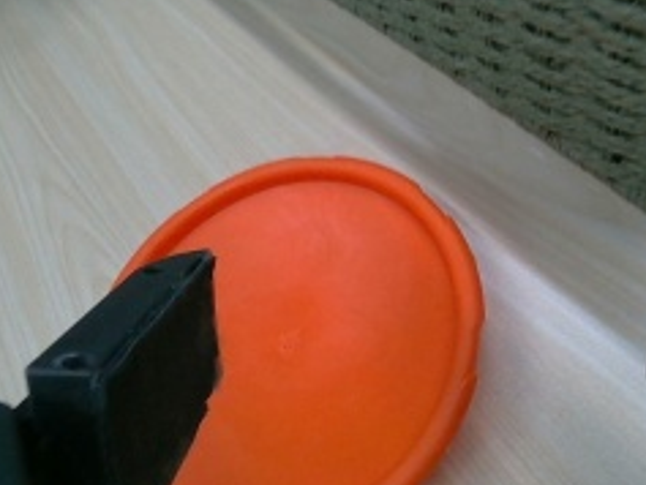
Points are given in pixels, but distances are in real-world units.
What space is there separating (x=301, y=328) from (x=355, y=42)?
6.06 inches

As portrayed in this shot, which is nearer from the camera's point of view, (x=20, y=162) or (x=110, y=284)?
(x=110, y=284)

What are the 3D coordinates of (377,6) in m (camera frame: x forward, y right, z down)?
(0.272, 0.026, -0.109)

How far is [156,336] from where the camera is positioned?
78 mm

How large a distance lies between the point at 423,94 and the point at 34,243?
204 millimetres

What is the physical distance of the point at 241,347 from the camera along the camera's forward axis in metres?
0.22

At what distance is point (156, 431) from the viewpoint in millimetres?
78

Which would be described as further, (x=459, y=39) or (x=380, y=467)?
(x=459, y=39)

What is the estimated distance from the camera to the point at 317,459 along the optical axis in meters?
0.19

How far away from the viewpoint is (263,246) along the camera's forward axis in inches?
9.27

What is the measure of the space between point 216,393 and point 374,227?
0.273 ft

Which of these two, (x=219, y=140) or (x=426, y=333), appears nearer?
(x=426, y=333)

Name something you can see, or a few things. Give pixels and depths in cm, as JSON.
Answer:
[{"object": "disc", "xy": [325, 333], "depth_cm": 21.4}]

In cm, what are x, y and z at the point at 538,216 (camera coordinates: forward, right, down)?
(21.1, 7.9, -0.9)

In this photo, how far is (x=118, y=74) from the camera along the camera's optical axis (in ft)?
1.16

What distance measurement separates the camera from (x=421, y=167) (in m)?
0.24

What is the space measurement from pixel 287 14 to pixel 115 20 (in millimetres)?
129

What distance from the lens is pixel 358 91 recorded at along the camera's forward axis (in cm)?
27.7
